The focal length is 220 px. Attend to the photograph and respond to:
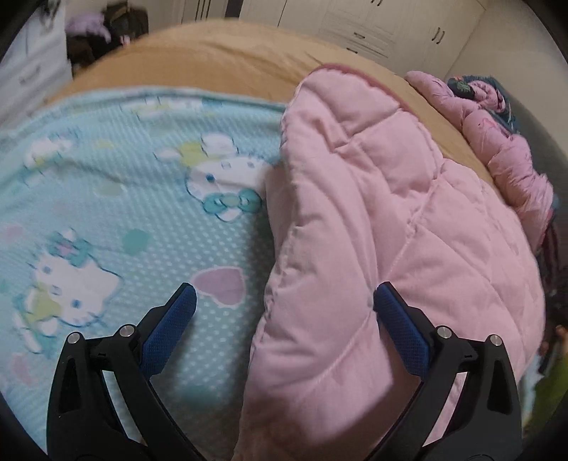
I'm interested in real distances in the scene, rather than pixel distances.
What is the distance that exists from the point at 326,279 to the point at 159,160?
0.181m

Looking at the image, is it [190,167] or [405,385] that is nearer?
[405,385]

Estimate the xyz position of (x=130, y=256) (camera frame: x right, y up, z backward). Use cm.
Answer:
(-11.2, -2.2, -13.0)

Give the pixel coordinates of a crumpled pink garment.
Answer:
(497, 134)

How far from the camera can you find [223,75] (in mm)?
306

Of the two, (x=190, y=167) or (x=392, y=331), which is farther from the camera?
(x=190, y=167)

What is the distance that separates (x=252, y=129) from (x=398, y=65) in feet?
8.280

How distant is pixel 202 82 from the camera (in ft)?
0.902

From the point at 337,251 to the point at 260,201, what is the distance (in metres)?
0.108

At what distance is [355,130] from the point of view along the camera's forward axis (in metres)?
0.132

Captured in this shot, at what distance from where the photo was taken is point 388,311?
0.299 ft

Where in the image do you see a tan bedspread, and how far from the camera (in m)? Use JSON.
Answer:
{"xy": [212, 60], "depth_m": 0.344}

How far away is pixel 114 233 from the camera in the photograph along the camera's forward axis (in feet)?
0.435

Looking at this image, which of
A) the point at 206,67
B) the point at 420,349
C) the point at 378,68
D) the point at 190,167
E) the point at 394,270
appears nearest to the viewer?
the point at 420,349

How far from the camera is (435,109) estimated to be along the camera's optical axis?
0.930 metres

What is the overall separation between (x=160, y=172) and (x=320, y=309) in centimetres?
17.3

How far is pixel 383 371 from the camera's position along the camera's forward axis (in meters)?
0.078

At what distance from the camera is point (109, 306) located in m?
0.107

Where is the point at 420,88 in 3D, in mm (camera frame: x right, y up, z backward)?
(868, 879, -975)
